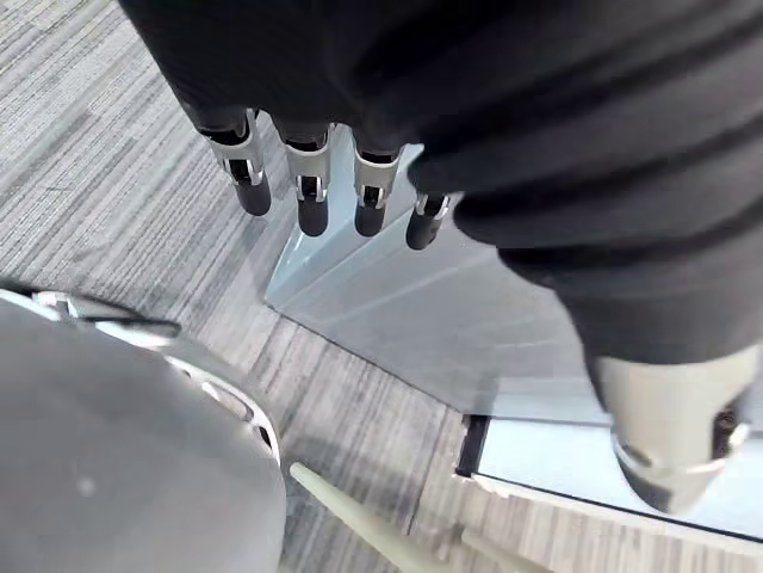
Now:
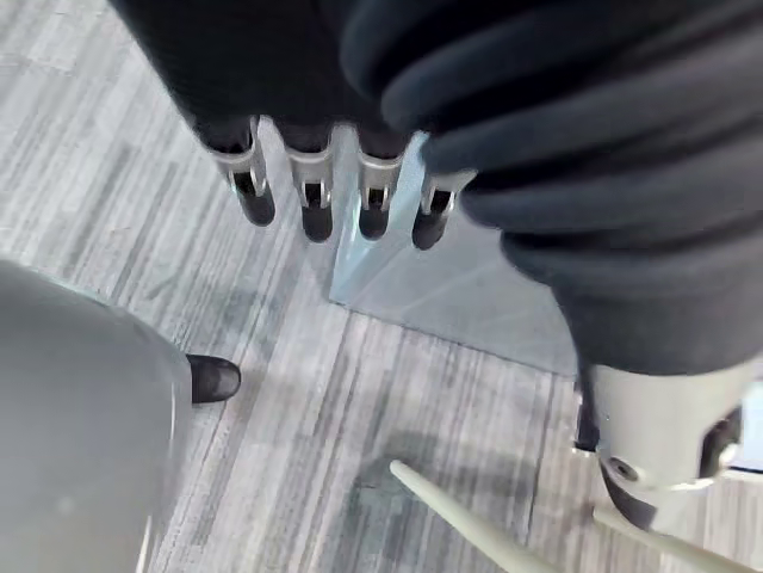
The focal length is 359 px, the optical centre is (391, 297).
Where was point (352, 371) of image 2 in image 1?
[271, 372]
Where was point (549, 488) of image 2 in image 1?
[428, 507]
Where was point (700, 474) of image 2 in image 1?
moved
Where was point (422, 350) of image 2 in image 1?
[340, 364]
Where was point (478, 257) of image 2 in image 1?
[407, 278]
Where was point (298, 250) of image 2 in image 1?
[241, 249]
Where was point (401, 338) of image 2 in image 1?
[323, 349]
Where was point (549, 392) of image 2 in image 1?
[441, 420]
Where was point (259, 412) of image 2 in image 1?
hidden
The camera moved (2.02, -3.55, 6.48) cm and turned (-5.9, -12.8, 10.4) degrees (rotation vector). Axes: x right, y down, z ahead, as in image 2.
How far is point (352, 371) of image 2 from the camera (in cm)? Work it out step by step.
Match in image 1: (271, 372)
Lens distortion: small
With the camera's turn undone = (271, 372) rotated by (5.9, 12.8, -10.4) degrees = (367, 344)
Disparity in y = 344 - 371 = -27 px
Pixels from centre = 344 - 297 = 47 px
Depth = (focal length * move down - pixels from centre * move ahead) / disparity = (359 * (-3.55) - 47 * 6.48) / (-27) = (-1274.45 - 304.56) / (-27) = -1579.01 / (-27) = 58.5 cm
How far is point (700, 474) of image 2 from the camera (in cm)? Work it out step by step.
Match in image 1: it moved, so can't triangulate
Depth by eye ≈ 16.2 cm
